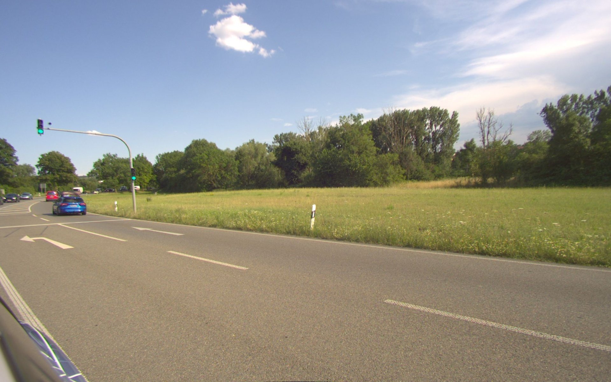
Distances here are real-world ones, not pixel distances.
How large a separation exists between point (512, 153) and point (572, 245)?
118ft

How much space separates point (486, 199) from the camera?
661 inches

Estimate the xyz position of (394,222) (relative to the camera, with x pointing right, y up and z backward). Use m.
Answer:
(3.14, -1.05, -10.65)

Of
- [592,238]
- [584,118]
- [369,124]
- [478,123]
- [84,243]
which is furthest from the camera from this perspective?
[478,123]

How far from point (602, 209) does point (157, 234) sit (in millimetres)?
16479

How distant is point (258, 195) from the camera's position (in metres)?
28.9

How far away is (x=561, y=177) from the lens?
34.1 m

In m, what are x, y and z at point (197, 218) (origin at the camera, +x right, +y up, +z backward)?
(-5.17, -1.38, -15.94)

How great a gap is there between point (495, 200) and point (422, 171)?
56664 mm

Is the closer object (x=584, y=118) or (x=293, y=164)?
(x=584, y=118)

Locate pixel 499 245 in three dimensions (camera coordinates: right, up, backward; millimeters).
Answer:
(4420, -1204, -7070)

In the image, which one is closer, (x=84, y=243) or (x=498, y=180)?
(x=84, y=243)

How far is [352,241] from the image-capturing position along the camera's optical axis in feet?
29.9

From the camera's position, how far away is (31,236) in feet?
39.3

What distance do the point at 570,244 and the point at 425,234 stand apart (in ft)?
9.50

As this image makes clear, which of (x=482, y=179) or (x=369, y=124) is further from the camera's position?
(x=369, y=124)

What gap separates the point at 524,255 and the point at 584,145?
35.5 m

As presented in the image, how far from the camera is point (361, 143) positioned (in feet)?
185

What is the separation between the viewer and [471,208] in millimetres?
13327

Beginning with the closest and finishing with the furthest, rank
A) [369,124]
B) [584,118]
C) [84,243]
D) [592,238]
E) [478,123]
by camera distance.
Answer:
[592,238] → [84,243] → [584,118] → [369,124] → [478,123]

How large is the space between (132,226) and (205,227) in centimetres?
410

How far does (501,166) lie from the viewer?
3803cm

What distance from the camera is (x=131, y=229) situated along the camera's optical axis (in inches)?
531
